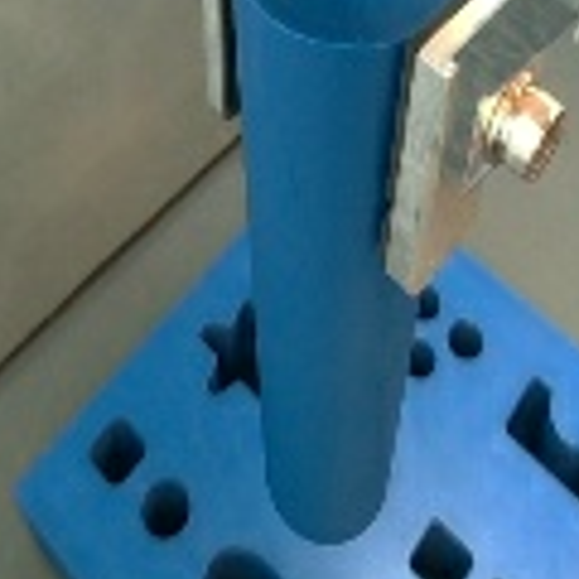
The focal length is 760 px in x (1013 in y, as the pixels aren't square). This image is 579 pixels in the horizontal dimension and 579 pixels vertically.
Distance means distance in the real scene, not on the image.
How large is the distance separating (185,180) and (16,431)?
0.161 metres

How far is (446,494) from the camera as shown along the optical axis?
0.348 m

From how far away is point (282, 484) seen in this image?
20.8 centimetres

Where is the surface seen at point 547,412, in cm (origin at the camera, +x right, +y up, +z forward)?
(12.8, -4.6, 37.5)

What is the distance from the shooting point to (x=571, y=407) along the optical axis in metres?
0.369

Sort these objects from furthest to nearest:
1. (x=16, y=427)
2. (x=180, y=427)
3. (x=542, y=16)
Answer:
(x=16, y=427) → (x=180, y=427) → (x=542, y=16)

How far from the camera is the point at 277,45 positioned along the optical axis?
11.7 cm

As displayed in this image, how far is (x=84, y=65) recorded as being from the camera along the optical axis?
452mm

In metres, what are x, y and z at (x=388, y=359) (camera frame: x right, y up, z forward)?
(0.022, -0.012, 0.168)

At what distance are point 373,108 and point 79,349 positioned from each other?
0.353 meters

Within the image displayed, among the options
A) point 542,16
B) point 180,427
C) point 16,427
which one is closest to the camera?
point 542,16

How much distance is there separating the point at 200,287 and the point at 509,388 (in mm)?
162

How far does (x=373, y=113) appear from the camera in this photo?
0.396 ft

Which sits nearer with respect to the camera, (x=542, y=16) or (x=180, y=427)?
(x=542, y=16)

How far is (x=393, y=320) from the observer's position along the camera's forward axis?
159 mm

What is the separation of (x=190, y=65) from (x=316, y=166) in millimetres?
385

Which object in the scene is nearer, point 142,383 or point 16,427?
point 142,383

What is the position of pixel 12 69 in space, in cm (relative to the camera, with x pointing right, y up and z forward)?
(-15.7, 9.3, 42.8)

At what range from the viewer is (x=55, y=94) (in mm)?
443

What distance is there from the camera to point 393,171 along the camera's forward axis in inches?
5.13

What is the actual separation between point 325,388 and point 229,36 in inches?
2.39

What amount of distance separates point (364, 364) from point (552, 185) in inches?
15.08
